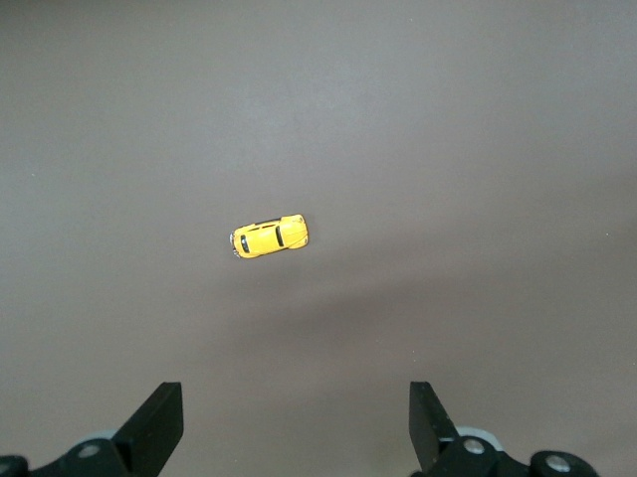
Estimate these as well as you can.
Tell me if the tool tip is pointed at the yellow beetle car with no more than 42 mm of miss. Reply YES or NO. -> NO
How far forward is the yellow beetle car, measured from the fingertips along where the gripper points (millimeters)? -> 375
